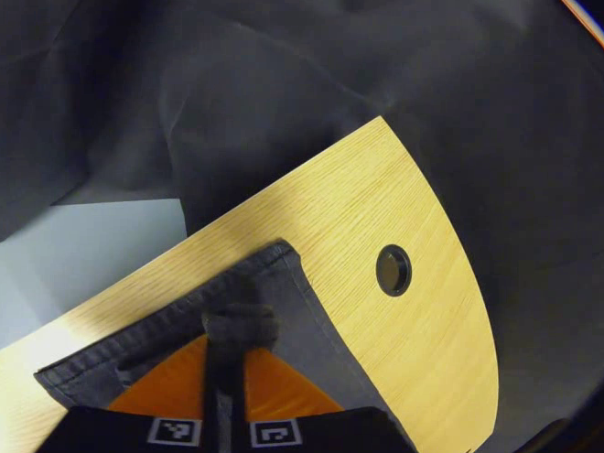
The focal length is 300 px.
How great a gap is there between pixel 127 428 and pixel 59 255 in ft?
3.210

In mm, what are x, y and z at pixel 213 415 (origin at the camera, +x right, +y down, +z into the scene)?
(-23, 69, 73)

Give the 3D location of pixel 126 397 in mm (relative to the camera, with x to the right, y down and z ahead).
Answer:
(-55, 70, 72)

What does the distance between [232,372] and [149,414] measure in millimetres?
48

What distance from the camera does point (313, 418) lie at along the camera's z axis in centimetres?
7.0

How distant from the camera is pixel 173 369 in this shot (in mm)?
100

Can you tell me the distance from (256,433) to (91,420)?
0.048 meters

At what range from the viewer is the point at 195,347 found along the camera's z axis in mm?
124

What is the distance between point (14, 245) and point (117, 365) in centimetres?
91.7

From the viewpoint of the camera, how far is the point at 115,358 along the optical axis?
161 millimetres

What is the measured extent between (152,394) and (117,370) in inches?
4.94

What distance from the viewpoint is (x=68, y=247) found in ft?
2.376

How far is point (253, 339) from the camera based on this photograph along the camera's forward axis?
0.446 feet

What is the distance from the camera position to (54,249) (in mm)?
696

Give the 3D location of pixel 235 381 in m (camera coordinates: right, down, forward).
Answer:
(-0.023, 0.072, 0.102)

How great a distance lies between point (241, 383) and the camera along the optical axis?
99mm

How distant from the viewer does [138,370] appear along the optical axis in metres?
0.164
